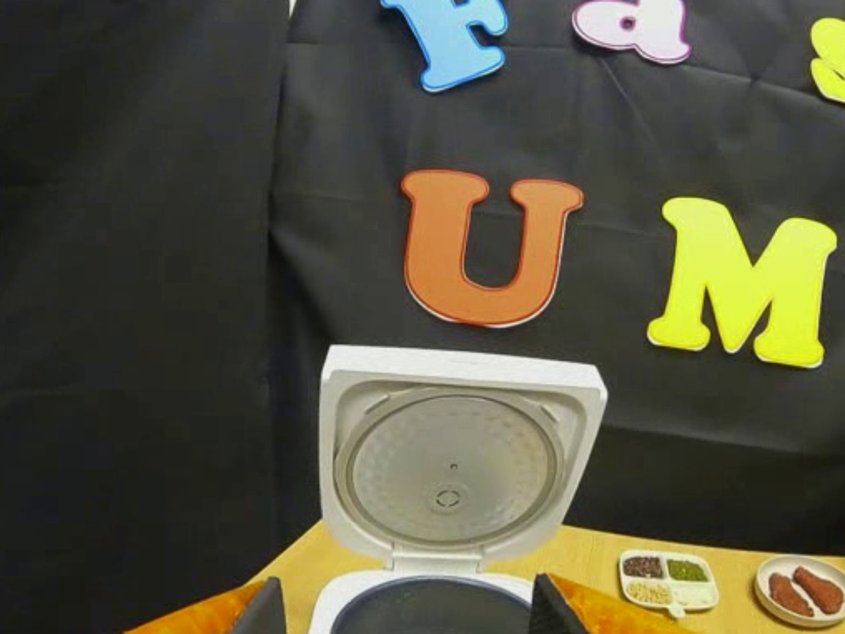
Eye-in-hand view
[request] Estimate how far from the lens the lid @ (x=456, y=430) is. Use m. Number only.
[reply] 0.413
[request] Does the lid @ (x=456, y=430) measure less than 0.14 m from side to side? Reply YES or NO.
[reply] NO.
